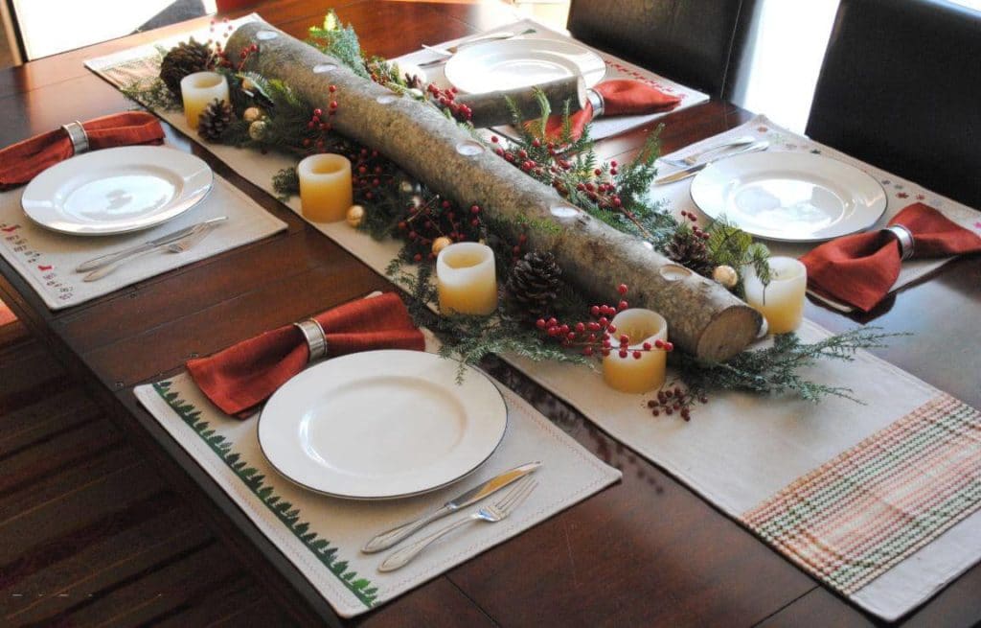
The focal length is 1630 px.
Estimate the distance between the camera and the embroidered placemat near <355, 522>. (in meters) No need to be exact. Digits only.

1.7

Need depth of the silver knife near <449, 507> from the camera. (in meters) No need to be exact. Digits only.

1.7

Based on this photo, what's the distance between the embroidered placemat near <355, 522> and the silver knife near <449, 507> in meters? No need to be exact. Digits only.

0.1

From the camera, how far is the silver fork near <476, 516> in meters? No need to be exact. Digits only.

1.7

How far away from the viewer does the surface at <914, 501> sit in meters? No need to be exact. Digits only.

1.7

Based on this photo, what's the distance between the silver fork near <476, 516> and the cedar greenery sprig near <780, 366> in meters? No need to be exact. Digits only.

0.4

